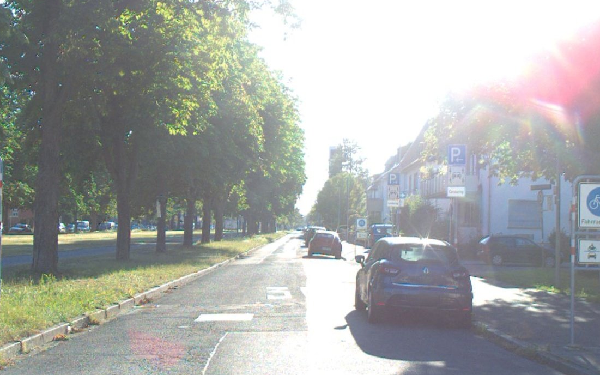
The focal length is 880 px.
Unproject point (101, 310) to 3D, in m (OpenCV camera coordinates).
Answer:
(-3.79, 2.23, 16.54)

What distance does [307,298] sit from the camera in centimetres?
2137

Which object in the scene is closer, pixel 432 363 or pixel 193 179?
pixel 432 363

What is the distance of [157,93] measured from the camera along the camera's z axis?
27.8m

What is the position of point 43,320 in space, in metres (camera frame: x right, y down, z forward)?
(-3.89, 1.93, 13.08)

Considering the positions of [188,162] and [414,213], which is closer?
[188,162]

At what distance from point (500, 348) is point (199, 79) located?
2109cm

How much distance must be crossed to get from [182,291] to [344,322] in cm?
989

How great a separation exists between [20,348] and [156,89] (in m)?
14.7

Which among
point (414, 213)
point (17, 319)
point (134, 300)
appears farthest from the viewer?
point (414, 213)

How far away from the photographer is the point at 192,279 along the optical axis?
2859 cm

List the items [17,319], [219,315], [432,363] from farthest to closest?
[219,315], [17,319], [432,363]

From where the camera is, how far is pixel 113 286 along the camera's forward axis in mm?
21998

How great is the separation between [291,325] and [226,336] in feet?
5.67

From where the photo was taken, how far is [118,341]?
1324cm

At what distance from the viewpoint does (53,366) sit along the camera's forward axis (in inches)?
420

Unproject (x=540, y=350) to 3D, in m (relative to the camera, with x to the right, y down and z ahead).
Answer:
(3.29, 2.13, 12.22)

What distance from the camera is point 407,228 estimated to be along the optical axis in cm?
5536

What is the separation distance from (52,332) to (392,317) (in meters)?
5.66

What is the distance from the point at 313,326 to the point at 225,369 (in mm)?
4860

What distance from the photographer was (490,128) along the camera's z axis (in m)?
30.5

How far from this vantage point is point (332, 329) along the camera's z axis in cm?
1454

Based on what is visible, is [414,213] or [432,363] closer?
[432,363]
